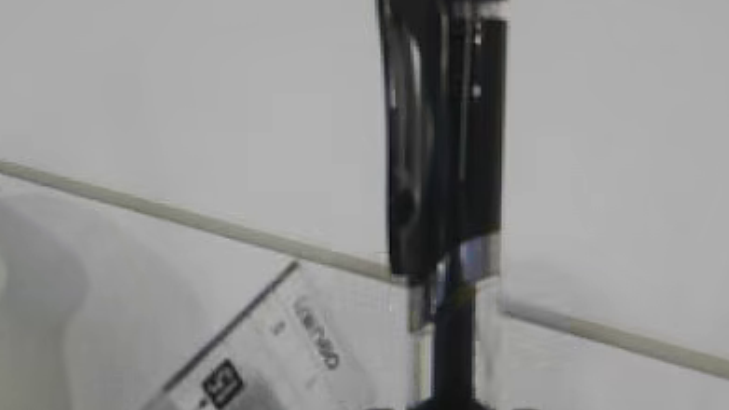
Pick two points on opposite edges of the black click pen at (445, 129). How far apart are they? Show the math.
Real size ~ 1.3 cm
Edges: (389, 128), (502, 131)
Size in the image = sqrt((502 - 389)**2 + (131 - 128)**2) = 113 px
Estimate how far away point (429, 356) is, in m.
0.11
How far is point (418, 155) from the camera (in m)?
0.10
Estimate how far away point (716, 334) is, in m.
0.29
